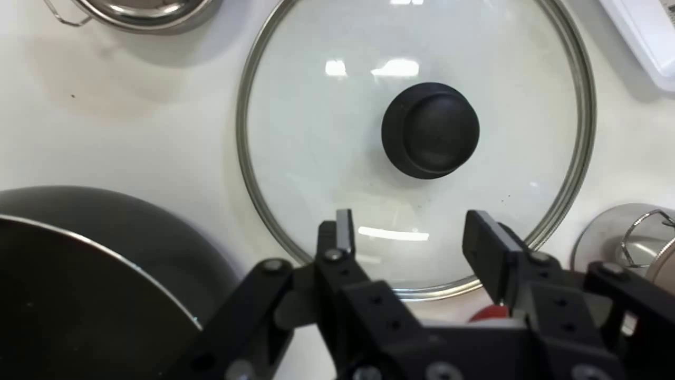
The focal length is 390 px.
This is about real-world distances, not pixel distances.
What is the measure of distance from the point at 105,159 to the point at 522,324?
0.911ft

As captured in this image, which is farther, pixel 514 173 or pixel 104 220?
pixel 514 173

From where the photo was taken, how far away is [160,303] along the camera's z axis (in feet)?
0.95

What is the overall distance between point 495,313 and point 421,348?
247 mm

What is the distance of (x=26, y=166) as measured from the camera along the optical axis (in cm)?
27.0

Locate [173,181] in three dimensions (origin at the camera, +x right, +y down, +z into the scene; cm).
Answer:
(-11.8, -0.6, 27.8)

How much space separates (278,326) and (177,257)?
12.1cm

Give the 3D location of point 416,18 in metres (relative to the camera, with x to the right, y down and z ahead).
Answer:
(0.055, -0.119, 0.268)

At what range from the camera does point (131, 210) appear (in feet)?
0.73

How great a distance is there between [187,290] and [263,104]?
0.452ft

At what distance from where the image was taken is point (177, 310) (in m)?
0.29

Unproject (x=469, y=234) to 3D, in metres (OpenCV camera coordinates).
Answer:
(0.056, 0.019, 0.164)

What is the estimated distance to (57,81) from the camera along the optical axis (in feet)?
0.86

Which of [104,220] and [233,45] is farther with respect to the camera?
[233,45]

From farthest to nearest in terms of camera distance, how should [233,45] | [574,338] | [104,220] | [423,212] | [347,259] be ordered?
[423,212]
[233,45]
[104,220]
[347,259]
[574,338]

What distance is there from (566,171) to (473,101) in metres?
0.09

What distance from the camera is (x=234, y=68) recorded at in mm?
267

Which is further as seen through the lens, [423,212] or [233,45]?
[423,212]

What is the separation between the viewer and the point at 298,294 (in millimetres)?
113

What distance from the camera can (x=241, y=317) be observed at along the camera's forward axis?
9.5 cm

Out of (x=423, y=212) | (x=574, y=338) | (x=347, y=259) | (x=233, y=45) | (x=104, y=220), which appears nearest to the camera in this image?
(x=574, y=338)

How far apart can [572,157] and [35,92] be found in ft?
1.26

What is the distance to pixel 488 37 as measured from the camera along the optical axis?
0.896 feet
